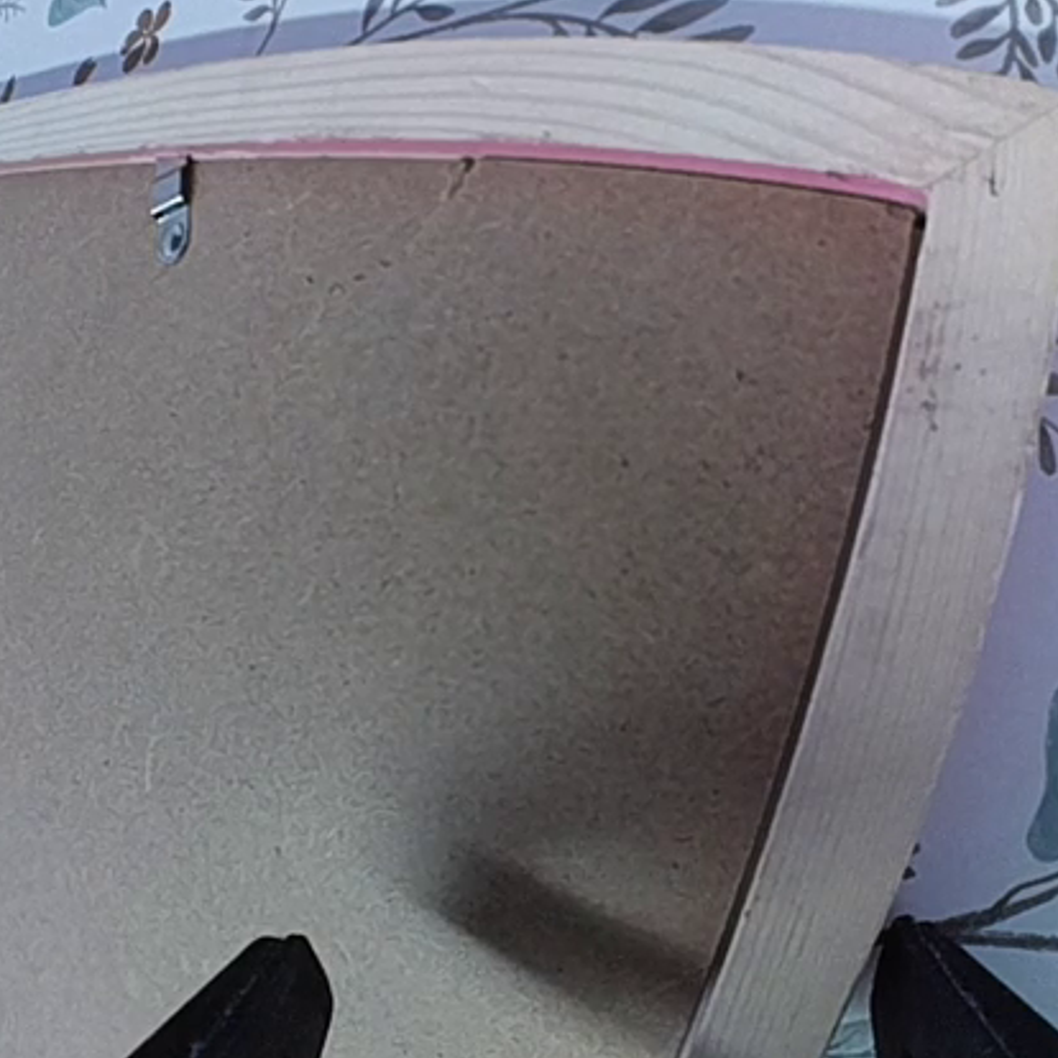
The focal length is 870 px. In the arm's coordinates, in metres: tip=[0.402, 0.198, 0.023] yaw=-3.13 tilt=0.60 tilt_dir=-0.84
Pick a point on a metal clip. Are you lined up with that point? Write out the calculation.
Metal clip: at (172, 185)
Where the gripper would land if it went straight down: (616, 958)
Gap right in the image ≈ -0.076 m
Gap up in the image ≈ 0.113 m
Image right, in the arm's axes = (cos(yaw), sin(yaw)) = (cos(-3.13), sin(-3.13)) = (-1.000, -0.012)
Image up, in the arm's axes = (-sin(yaw), cos(yaw)) = (0.012, -1.000)
Move = gap right × image right + gap up × image up = -0.076 × (-1.000, -0.012) + 0.113 × (0.012, -1.000) = (0.077, -0.112) m
Goal = tip + move = (0.402, 0.198) + (0.077, -0.112) = (0.479, 0.086) m
Distance to move = √(0.077² + (-0.112)²) = 0.136 m
Lined up (within 0.02 m)? 0.136 ≥ 0.02, so no
